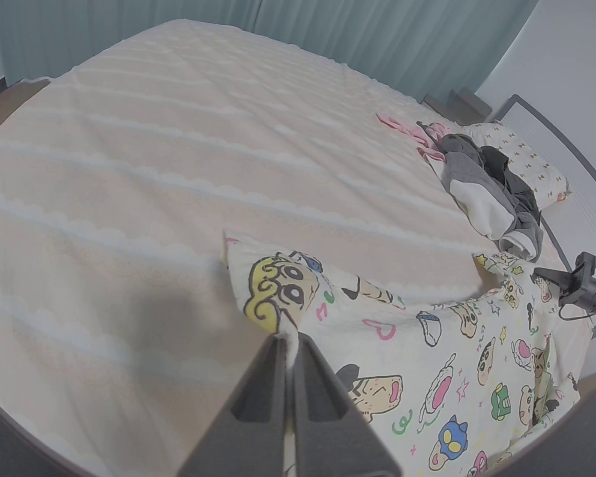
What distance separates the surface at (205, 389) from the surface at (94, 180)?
The distance of the surface at (205, 389) from the surface at (94, 180) is about 0.200m.
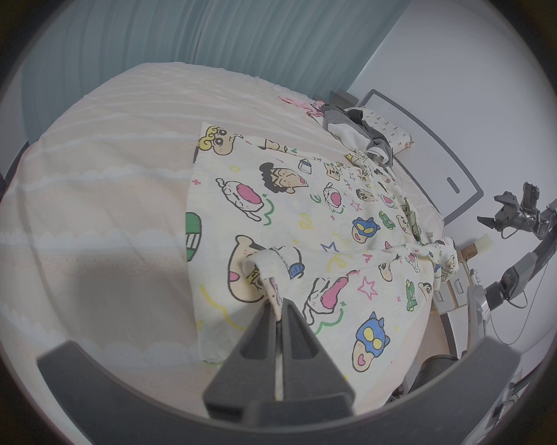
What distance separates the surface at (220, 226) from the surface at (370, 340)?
The distance of the surface at (220, 226) from the surface at (370, 340) is about 0.161m.
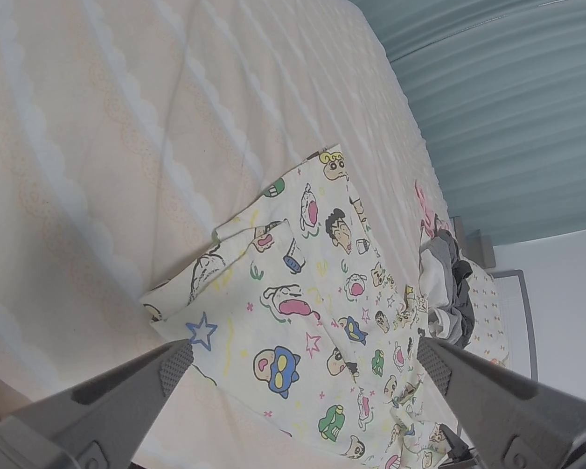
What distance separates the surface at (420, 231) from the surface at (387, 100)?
The distance of the surface at (420, 231) from the surface at (387, 100) is about 0.456m.
